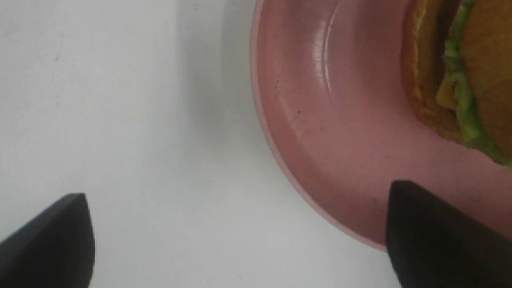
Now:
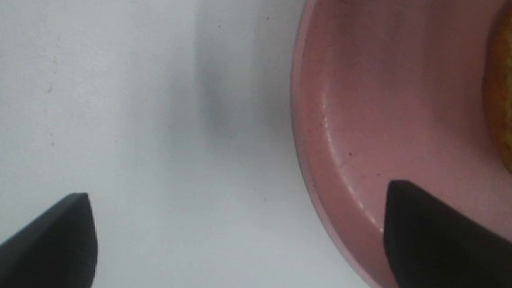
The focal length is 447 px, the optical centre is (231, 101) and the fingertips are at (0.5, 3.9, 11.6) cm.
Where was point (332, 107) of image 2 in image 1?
[283, 74]
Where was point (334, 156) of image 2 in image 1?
[287, 113]
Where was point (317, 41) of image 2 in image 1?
[270, 20]
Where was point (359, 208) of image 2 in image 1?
[308, 156]
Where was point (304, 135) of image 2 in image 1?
[261, 95]
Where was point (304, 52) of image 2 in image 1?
[259, 28]
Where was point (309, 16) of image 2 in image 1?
out of view
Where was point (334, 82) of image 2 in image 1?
[284, 54]
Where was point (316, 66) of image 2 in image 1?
[269, 41]
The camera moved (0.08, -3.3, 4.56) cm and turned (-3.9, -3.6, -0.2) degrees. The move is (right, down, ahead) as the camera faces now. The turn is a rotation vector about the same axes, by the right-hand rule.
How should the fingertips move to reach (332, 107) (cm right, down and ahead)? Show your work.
Match in image 1: (283, 74)
Lens distortion: small
With the camera's turn undone = (283, 74) rotated by (3.9, 3.6, 0.2) degrees = (312, 43)
Parallax in y = 43 − 107 = -64 px
Pixels from centre = 43 − 101 = -58 px
Depth = (focal length × move down − pixels from centre × move ahead) / parallax = (447 × (-3.3) − (-58) × 4.56) / (-64) = (-1475.1 − (-264.48)) / (-64) = -1210.62 / (-64) = 18.9 cm
Right of the camera = (x − centre x) × depth / focal length = (332 − 231) × 18.9 / 447 = 4.3 cm
Down from the camera = (y − centre y) × depth / focal length = (107 − 101) × 18.9 / 447 = 0.3 cm
Offset = (right, down, depth) − fingertips = (4.3, 0.3, 18.9) − (0.5, 3.9, 11.6) = (3.8, -3.6, 7.3) cm
If I closed now, would that point be between the fingertips? no
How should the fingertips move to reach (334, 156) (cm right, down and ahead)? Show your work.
Match in image 1: (287, 113)
Lens distortion: small
With the camera's turn undone = (287, 113) rotated by (3.9, 3.6, 0.2) degrees = (316, 83)
Parallax in y = 83 − 156 = -73 px
Pixels from centre = 83 − 101 = -18 px
Depth = (focal length × move down − pixels from centre × move ahead) / parallax = (447 × (-3.3) − (-18) × 4.56) / (-73) = (-1475.1 − (-82.08)) / (-73) = -1393.02 / (-73) = 19.1 cm
Right of the camera = (x − centre x) × depth / focal length = (334 − 231) × 19.1 / 447 = 4.4 cm
Down from the camera = (y − centre y) × depth / focal length = (156 − 101) × 19.1 / 447 = 2.4 cm
Offset = (right, down, depth) − fingertips = (4.4, 2.4, 19.1) − (0.5, 3.9, 11.6) = (3.9, -1.5, 7.5) cm
If I closed now, would that point be between the fingertips? no
